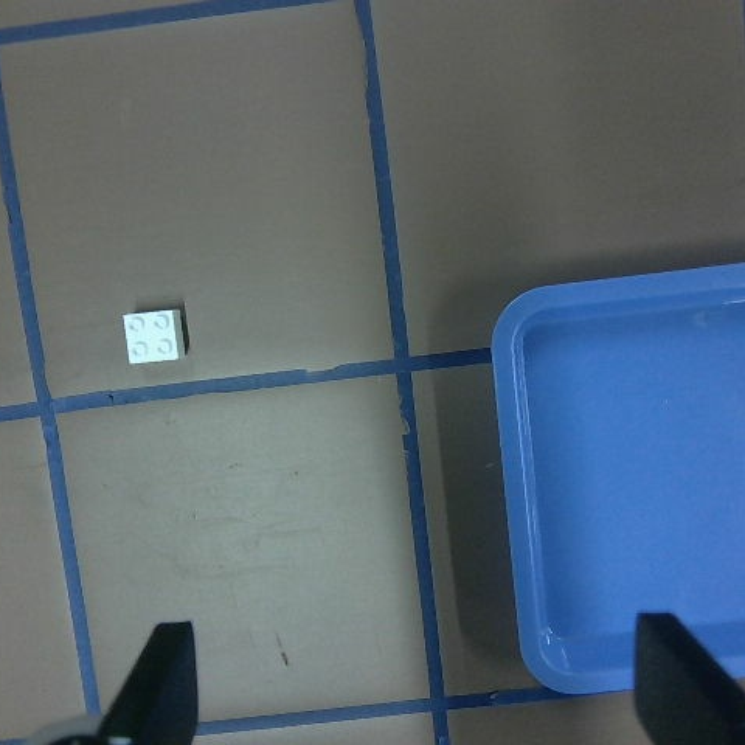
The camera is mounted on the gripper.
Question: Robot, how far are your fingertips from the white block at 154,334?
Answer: roughly 13.4 inches

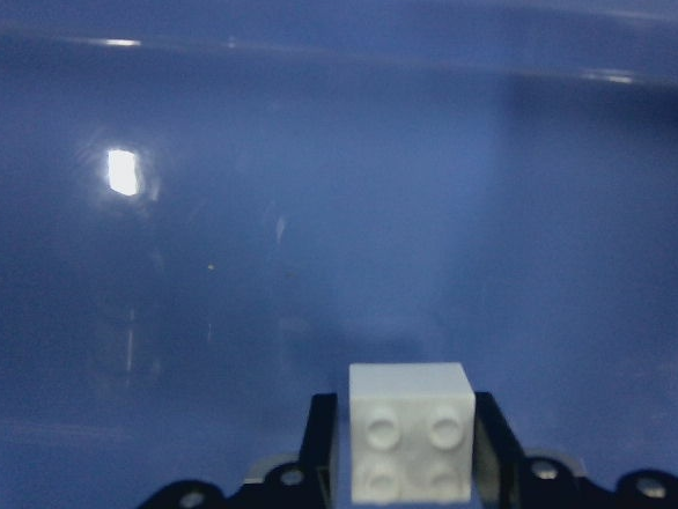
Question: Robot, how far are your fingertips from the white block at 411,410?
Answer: roughly 0.9 inches

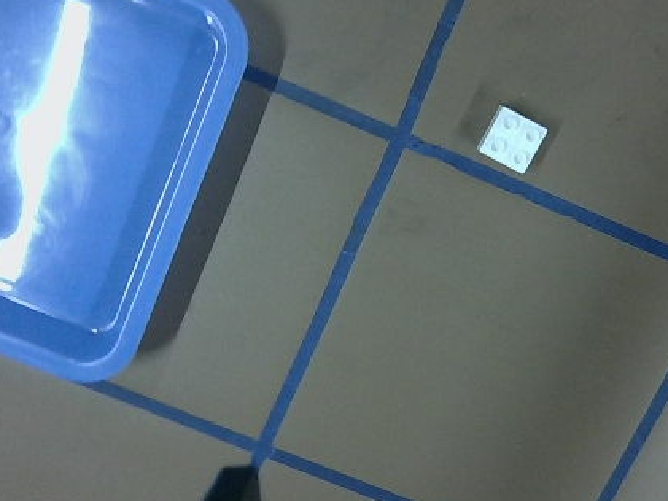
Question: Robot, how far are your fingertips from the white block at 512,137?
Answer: roughly 12.4 inches

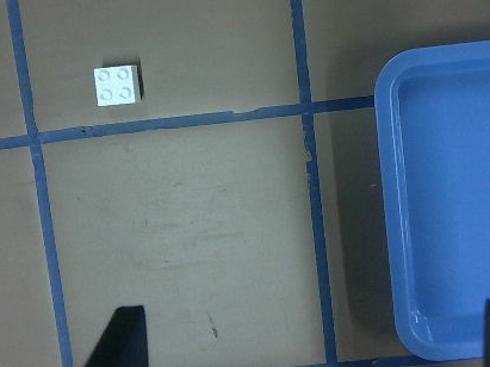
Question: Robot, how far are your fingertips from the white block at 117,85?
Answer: roughly 13.5 inches

